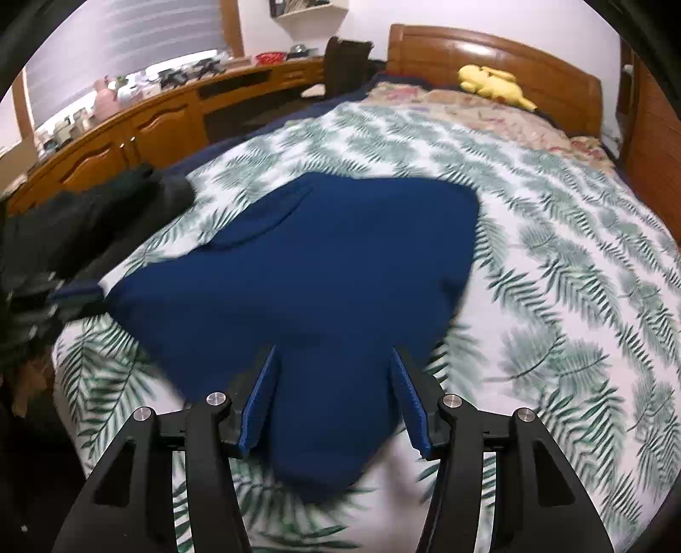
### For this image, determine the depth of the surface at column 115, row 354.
Approx. 18.9 centimetres

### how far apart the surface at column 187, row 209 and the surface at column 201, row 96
Approx. 98.4 centimetres

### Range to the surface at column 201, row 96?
Approx. 89.7 centimetres

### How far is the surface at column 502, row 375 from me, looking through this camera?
Approx. 18.0 centimetres

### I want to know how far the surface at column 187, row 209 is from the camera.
Approx. 39.4 centimetres

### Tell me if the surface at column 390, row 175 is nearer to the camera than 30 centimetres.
No

